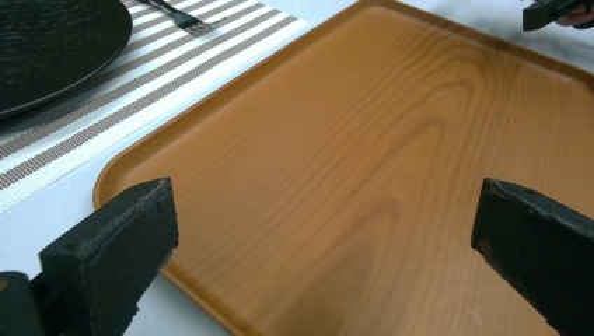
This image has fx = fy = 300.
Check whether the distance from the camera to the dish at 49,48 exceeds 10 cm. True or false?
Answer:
true
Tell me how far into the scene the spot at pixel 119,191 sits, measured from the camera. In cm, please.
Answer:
Roughly 17.0 cm.
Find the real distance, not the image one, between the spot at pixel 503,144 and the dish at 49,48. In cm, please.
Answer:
Just about 36.2 cm.
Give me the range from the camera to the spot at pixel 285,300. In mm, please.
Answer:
I'd say 143 mm.
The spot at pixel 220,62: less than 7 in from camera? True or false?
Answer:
false
